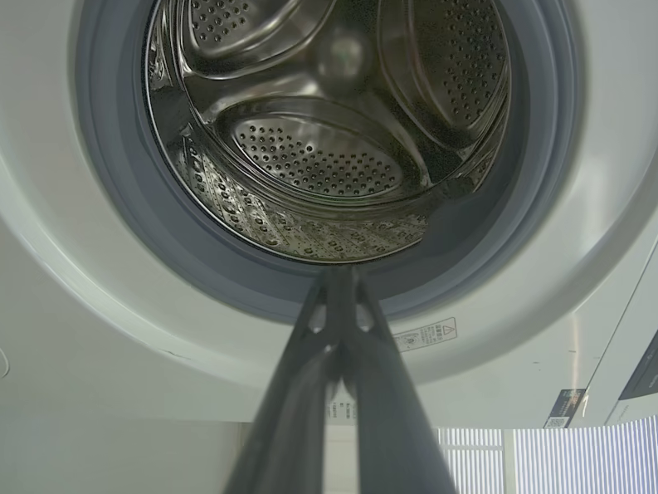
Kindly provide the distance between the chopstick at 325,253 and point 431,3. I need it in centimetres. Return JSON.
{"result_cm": null}
